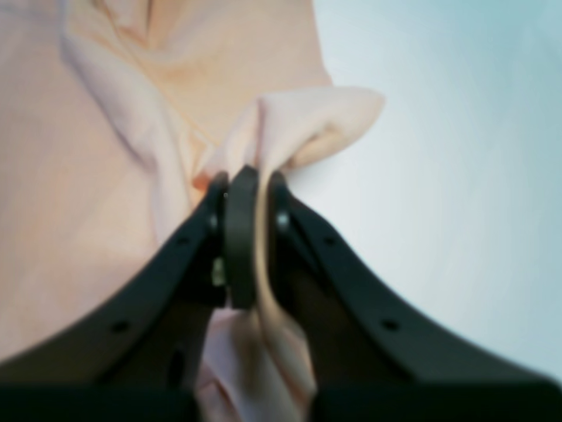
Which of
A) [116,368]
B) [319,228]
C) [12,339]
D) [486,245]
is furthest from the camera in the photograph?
[486,245]

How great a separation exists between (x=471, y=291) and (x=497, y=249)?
3.6 centimetres

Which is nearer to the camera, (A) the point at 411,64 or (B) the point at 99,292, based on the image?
(B) the point at 99,292

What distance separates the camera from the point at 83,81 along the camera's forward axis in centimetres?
19.8

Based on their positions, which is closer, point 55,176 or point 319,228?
point 319,228

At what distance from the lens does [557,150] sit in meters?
0.25

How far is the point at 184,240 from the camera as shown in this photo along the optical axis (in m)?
0.09

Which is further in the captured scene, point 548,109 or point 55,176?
point 548,109

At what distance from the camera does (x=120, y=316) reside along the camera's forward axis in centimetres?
5.8

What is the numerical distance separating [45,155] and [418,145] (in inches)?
9.65

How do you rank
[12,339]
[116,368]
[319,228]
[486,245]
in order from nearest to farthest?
[116,368] < [319,228] < [12,339] < [486,245]

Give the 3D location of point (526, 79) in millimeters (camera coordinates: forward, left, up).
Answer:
(268, -194, 104)

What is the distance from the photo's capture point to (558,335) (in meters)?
0.22

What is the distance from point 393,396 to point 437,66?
0.28 m

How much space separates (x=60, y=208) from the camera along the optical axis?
0.18 m

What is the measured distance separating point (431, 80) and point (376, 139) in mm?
73

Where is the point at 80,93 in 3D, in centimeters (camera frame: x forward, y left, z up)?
(19.7, 13.0, 7.6)

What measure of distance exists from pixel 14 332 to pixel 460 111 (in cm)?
32.2

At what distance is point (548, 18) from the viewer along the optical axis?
11.23 inches

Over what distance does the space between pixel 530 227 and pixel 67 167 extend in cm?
30.8

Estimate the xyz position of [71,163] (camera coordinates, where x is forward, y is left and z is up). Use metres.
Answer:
(0.187, 0.129, 0.029)

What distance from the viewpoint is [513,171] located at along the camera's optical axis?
24.3cm

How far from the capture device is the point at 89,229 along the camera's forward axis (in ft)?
0.59
